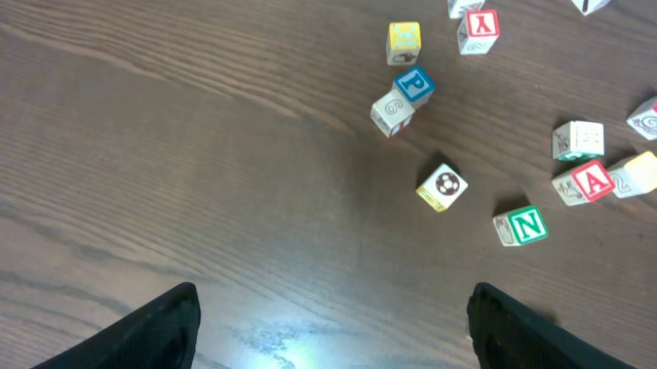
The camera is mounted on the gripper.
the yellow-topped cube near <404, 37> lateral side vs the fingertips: right
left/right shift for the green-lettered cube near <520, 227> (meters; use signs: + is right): 0.167
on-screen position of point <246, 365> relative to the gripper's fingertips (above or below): below
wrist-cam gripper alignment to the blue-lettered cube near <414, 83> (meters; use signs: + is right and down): (0.080, -0.019)
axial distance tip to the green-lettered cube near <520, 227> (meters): 0.175
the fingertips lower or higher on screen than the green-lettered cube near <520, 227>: lower
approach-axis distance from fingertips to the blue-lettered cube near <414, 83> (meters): 0.261
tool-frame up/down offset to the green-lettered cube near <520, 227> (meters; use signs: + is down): 0.089
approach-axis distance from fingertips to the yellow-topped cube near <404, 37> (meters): 0.292
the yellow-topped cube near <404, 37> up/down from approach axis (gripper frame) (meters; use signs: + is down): -0.059
